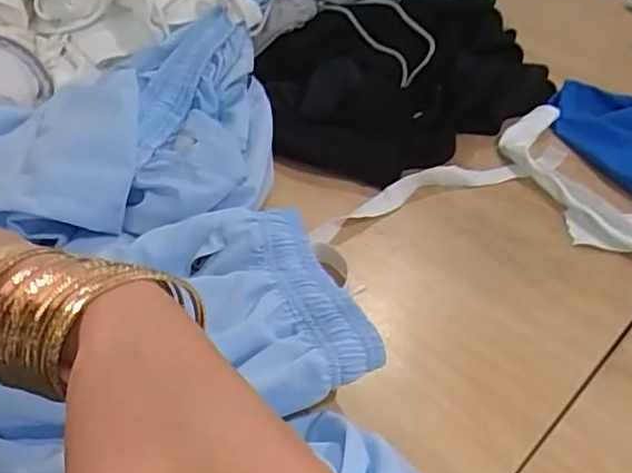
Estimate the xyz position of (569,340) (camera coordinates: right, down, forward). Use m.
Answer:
(0.198, 0.081, 0.481)

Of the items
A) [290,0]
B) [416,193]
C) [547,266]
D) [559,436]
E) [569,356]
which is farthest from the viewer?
[290,0]

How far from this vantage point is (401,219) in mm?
578

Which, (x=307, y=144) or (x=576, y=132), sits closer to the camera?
(x=307, y=144)

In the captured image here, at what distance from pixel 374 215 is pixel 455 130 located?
15.9 centimetres

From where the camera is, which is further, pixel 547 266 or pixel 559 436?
pixel 547 266

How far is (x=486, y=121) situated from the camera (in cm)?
69.0

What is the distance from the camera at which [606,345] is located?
480 millimetres

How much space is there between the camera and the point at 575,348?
47.4cm

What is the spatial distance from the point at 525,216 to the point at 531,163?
81mm

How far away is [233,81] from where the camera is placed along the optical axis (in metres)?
0.62

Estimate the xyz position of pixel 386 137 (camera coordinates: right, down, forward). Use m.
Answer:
(0.073, -0.102, 0.649)

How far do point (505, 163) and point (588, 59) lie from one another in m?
0.35

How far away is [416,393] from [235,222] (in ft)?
0.60

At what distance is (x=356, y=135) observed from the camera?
64.9cm

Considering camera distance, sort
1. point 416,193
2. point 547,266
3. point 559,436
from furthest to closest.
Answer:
point 416,193 → point 547,266 → point 559,436

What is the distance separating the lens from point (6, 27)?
0.64 metres

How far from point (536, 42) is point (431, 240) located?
0.46 metres

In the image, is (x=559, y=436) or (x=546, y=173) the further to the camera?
(x=546, y=173)

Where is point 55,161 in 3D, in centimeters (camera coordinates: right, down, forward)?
(-20.6, -5.8, 49.8)

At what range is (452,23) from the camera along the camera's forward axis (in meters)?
0.77

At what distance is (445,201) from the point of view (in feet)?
1.99

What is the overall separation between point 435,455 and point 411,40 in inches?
19.65
